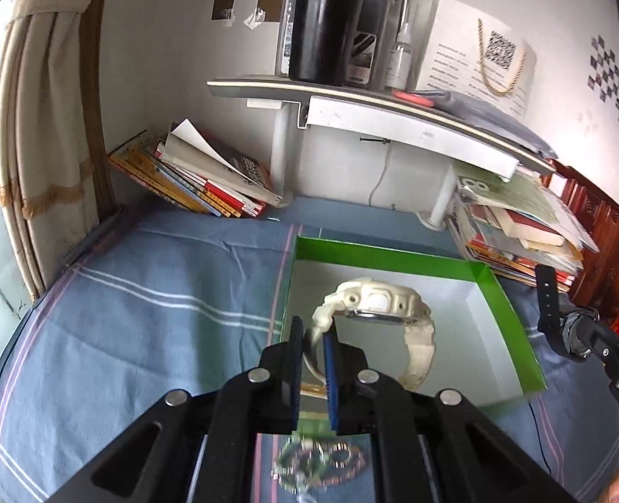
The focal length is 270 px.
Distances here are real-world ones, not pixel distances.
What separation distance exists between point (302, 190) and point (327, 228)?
6.00 inches

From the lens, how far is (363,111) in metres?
0.217

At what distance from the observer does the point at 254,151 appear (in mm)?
518

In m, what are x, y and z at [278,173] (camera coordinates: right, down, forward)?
(-0.058, -0.143, 0.477)

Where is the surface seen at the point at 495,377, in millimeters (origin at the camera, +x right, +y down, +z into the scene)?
(231, 156, 246)

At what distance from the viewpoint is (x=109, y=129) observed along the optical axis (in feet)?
1.084

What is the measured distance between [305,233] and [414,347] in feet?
1.115

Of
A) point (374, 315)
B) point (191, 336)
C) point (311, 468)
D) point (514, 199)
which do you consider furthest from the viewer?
point (514, 199)

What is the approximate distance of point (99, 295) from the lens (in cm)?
27.3

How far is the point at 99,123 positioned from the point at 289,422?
47.0 centimetres

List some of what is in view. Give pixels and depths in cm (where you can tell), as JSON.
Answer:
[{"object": "blue cloth", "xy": [150, 310], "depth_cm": 27.6}, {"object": "cream curtain", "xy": [36, 132]}, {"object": "curved grey shelf", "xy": [377, 109], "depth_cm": 21.5}]

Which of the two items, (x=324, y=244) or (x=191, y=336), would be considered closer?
(x=191, y=336)

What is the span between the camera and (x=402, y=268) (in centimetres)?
32.5

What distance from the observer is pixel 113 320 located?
25.1 cm

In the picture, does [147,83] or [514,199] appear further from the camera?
[147,83]

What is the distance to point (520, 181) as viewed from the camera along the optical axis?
0.367 metres

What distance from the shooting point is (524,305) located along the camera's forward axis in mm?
340

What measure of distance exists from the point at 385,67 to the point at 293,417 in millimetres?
411
